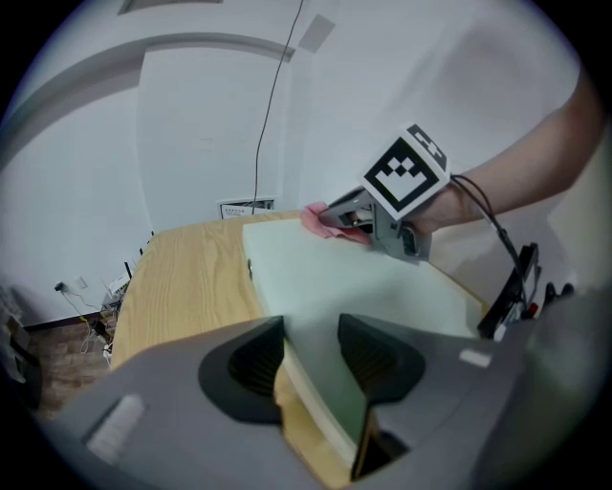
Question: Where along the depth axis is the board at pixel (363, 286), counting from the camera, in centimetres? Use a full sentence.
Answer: The distance between the lens and the board at pixel (363, 286) is 13.2 centimetres.

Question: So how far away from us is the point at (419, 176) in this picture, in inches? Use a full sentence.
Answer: The point at (419, 176) has a depth from the camera of 3.9 inches.

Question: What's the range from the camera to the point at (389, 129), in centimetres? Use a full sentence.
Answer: The point at (389, 129) is at a depth of 31.0 centimetres.

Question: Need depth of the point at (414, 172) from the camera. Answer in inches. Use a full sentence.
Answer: Looking through the camera, the point at (414, 172) is about 4.0 inches away.

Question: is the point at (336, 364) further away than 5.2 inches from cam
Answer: no

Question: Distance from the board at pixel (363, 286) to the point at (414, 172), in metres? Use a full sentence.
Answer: The vector from the point at (414, 172) to the board at pixel (363, 286) has a length of 0.114 metres.

